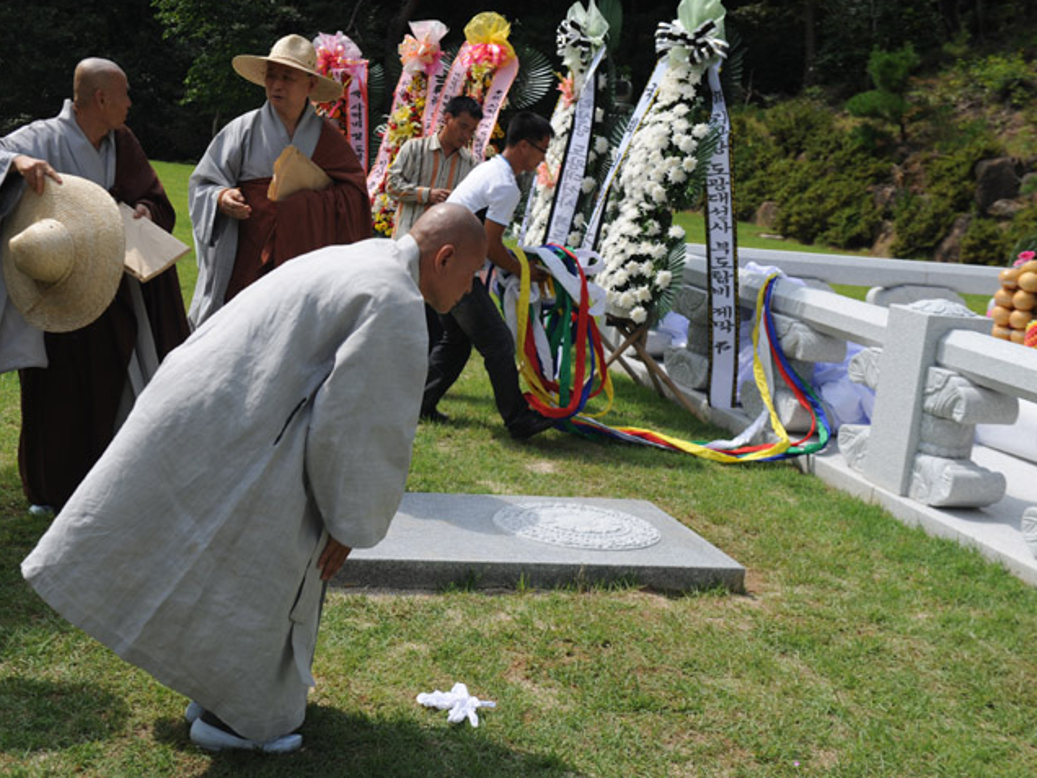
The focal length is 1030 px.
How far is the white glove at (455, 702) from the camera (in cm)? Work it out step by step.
Endpoints: (420, 693), (478, 727)
Real span ≈ 20.6 cm
Apparent span = √((478 − 420)² + (727 − 693)²) = 67 px
Depth = focal length × real span ÷ apparent span = 1030 × 20.6 ÷ 67 = 316.7 cm
